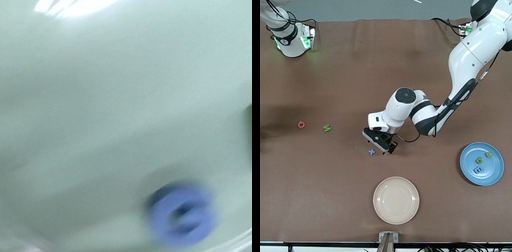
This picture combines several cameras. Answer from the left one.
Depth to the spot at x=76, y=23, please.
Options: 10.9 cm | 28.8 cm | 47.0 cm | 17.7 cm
17.7 cm
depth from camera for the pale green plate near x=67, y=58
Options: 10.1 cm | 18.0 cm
18.0 cm
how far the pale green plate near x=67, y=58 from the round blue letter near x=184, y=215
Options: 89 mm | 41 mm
89 mm
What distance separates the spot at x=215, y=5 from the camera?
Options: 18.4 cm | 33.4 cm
18.4 cm
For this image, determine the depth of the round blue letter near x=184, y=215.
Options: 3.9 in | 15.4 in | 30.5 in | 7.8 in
7.8 in
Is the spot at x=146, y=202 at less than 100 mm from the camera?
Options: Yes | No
No
